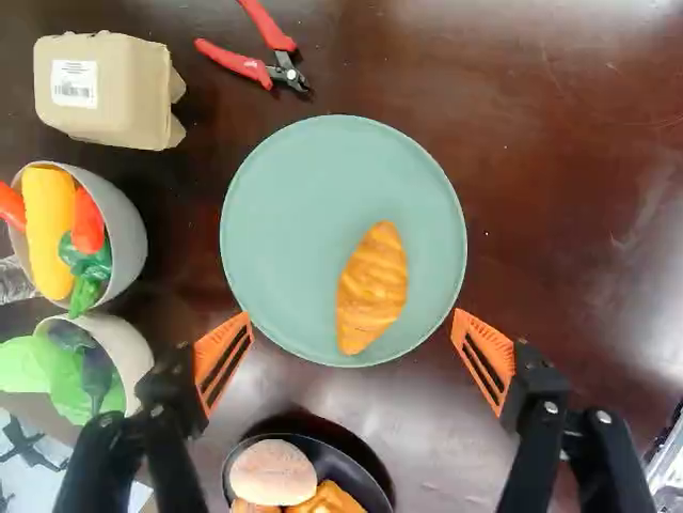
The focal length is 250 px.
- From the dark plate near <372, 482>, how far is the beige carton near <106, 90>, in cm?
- 51.2 cm
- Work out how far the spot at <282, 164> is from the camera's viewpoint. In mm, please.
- 254 mm
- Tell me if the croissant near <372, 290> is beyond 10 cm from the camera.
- yes
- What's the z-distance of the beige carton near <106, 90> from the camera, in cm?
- 21.6 cm
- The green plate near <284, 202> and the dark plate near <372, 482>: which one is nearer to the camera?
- the green plate
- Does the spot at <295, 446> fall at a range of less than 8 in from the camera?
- no
